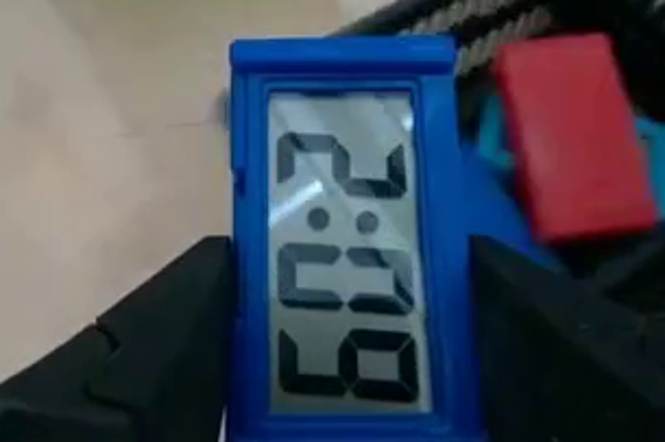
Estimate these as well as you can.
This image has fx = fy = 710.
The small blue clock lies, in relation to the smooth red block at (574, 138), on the left side of it in the image.
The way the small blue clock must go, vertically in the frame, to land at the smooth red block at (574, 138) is up.
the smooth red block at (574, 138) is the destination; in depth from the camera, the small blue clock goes farther
